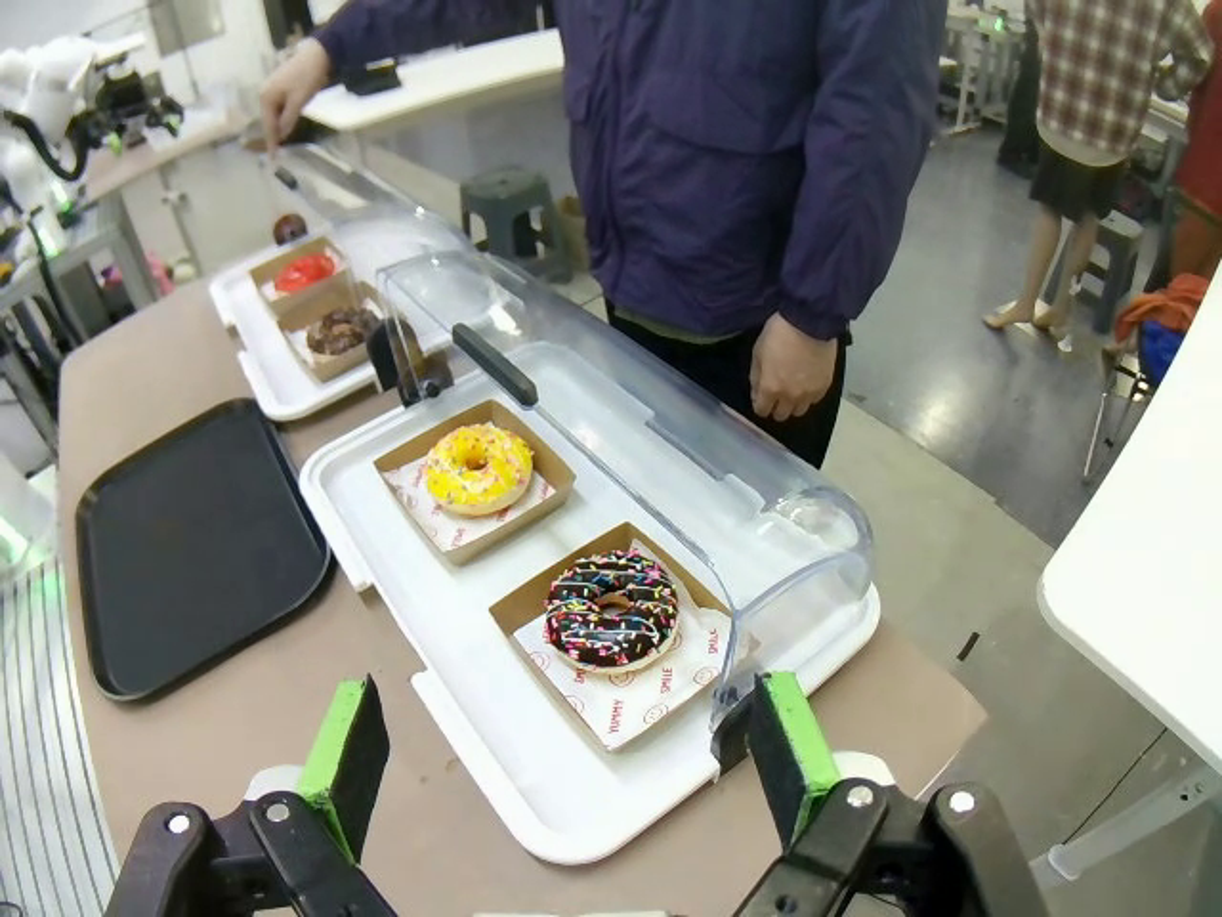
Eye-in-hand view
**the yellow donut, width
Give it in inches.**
about 3.6 inches

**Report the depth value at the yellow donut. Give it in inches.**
about 22.7 inches

